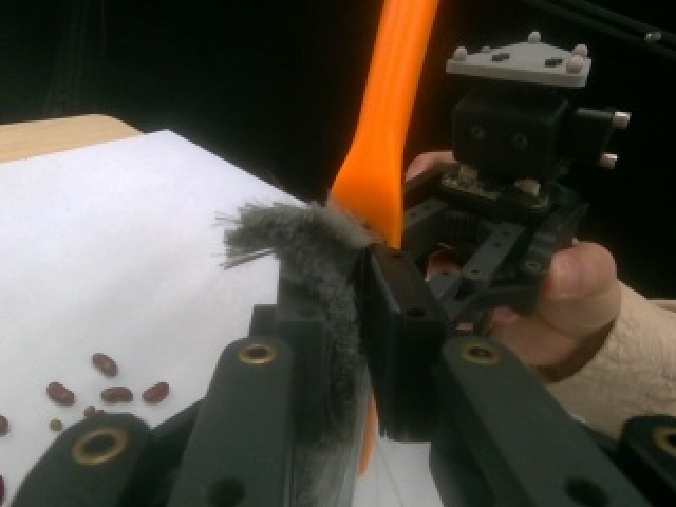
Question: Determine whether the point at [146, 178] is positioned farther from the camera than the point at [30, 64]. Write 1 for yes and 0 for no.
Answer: 0

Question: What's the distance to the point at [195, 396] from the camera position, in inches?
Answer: ~10.2 in.

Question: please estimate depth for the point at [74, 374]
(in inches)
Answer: ~9.3 in.

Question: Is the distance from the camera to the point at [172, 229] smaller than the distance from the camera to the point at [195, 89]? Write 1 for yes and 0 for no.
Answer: 1

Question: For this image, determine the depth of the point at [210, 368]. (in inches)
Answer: ~11.1 in.

